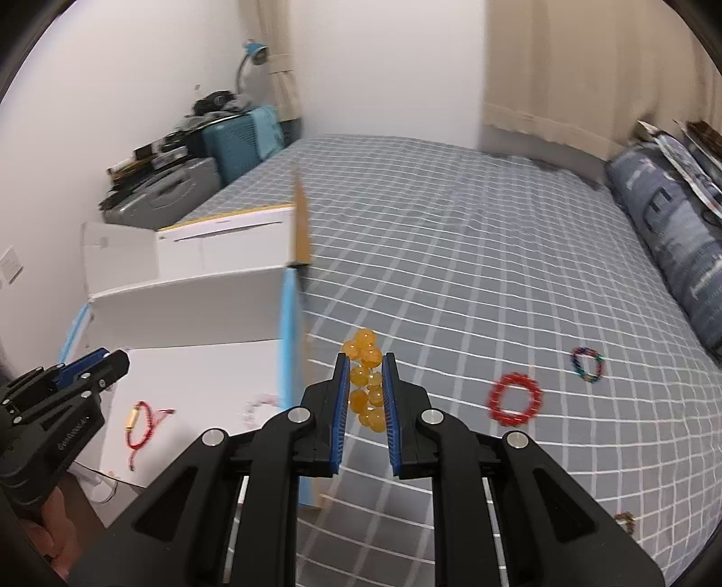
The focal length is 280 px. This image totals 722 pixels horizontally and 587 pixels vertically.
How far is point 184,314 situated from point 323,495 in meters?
0.274

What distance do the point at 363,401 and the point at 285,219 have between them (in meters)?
0.455

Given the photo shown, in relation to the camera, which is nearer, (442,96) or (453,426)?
(453,426)

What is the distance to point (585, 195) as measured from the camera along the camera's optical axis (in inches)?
29.02

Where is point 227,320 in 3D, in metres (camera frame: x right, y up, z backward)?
(-0.182, -0.034, -0.325)

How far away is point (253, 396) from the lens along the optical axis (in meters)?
0.299

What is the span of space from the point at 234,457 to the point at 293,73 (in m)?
1.444

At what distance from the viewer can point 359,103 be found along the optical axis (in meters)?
1.010

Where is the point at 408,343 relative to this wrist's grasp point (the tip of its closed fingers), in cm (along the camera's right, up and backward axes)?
(5.0, -2.9, -23.2)

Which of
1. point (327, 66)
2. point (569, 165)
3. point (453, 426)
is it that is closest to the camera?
point (453, 426)

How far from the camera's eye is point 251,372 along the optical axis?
0.323 meters

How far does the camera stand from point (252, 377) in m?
0.318

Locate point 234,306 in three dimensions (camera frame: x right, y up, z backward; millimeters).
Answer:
(-163, -15, -311)

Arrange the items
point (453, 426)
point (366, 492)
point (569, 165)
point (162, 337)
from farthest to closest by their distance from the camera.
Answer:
point (569, 165)
point (162, 337)
point (366, 492)
point (453, 426)

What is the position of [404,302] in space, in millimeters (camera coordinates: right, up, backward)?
(53, -13, -421)

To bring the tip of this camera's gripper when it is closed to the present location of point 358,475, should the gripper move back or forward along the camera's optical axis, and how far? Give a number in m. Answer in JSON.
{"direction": "forward", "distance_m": 0.108}

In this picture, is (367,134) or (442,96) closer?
(442,96)

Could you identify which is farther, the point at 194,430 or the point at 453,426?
the point at 194,430

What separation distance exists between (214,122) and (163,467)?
112.3 cm

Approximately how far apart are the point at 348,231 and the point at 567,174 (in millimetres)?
933

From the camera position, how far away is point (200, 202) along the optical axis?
32.72 inches

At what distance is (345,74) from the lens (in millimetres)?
930

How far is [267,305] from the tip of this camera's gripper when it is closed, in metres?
0.226

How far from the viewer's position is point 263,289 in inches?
11.88

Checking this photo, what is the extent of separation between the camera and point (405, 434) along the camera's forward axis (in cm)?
6.9

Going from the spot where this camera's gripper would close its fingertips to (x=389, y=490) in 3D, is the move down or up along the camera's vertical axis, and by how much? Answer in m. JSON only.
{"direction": "down", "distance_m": 0.156}

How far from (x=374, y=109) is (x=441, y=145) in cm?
33.2
